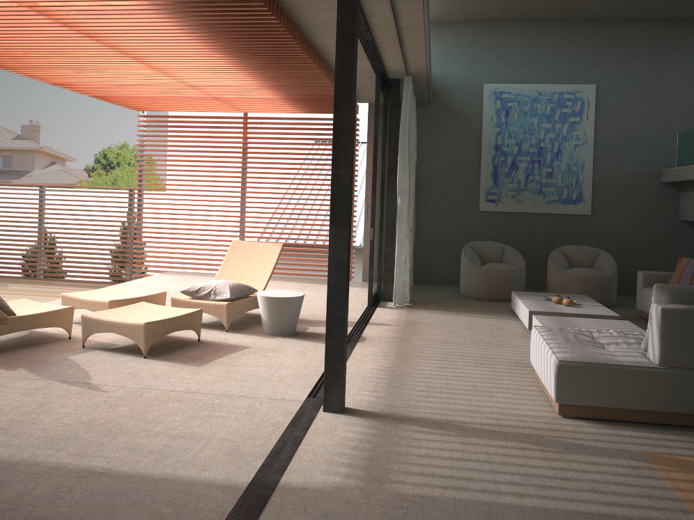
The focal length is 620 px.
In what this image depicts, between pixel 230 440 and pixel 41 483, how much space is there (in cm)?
95

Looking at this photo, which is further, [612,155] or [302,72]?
[612,155]

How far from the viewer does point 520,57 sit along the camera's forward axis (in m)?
9.62

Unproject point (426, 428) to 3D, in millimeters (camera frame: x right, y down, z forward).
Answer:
(467, 982, 3711)

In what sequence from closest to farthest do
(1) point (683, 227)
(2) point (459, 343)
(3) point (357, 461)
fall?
(3) point (357, 461) < (2) point (459, 343) < (1) point (683, 227)

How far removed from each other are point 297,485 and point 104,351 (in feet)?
9.71

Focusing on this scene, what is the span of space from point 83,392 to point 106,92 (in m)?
5.88

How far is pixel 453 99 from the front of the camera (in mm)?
9831

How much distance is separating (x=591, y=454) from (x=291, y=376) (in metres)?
2.17

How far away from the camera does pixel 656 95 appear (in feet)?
30.8

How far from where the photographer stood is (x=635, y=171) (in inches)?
376

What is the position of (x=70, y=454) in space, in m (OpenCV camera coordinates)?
(-1.40, 0.98, 3.22)

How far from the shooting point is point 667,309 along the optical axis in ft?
12.4

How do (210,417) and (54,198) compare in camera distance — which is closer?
(210,417)

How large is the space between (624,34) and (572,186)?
2.51 meters

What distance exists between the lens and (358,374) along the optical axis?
4.78 meters

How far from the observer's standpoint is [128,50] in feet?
20.0

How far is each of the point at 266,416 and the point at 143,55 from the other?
4272 millimetres

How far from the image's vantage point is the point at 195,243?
10732 millimetres

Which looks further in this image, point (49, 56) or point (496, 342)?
point (49, 56)

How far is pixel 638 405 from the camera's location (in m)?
3.86

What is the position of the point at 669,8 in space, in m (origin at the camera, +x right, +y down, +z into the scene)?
(4.72, -3.68, 8.75)

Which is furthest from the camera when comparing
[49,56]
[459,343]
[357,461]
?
[49,56]
